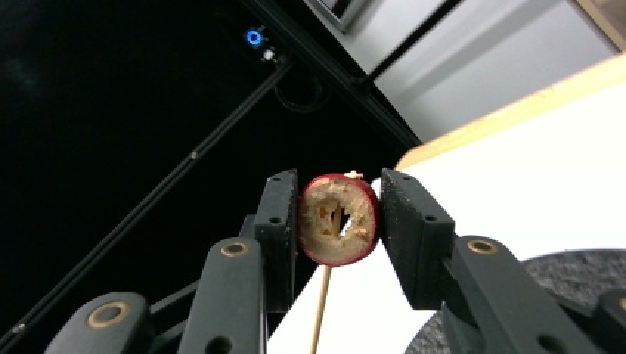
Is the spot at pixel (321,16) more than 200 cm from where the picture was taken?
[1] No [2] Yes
1
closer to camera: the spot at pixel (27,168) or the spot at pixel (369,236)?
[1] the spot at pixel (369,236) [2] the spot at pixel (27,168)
1
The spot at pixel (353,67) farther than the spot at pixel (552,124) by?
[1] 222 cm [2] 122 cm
2
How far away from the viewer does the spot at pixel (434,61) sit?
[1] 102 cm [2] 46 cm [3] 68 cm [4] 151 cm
4
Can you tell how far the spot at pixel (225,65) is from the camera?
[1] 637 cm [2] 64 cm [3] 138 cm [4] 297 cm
3
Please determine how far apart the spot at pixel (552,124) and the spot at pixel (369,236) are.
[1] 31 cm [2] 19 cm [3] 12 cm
1
